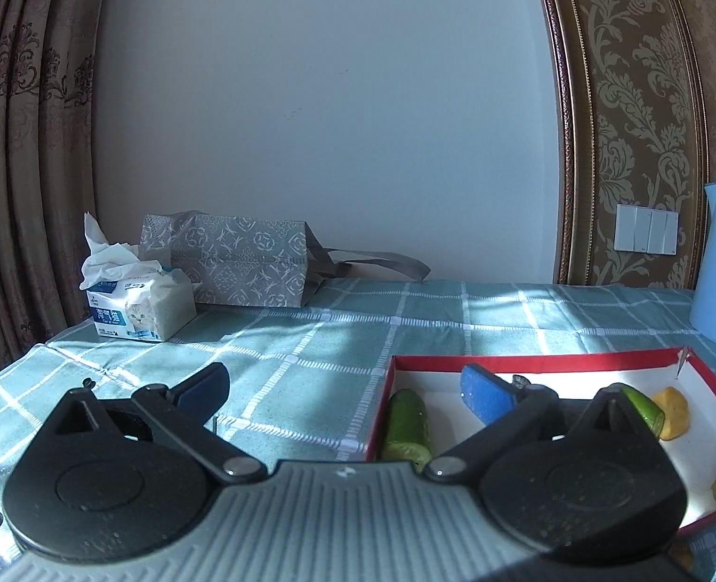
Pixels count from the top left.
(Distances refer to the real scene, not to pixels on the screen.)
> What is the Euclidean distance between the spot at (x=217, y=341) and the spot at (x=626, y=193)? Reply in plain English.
Measured point to point, the spot at (x=217, y=341) and the spot at (x=626, y=193) are 29.2 inches apart.
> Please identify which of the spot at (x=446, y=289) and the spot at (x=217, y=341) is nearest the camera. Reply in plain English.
Of the spot at (x=446, y=289) and the spot at (x=217, y=341), the lower depth value goes to the spot at (x=217, y=341).
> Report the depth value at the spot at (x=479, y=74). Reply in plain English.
The spot at (x=479, y=74) sits 22.1 inches from the camera.
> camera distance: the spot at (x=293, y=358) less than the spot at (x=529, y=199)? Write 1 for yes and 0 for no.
1
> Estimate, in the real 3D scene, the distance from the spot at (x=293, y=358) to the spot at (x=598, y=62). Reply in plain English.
The actual distance between the spot at (x=293, y=358) and the spot at (x=598, y=62) is close to 28.8 inches.
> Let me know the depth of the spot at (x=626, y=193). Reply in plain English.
The range from the camera to the spot at (x=626, y=193) is 20.1 inches.
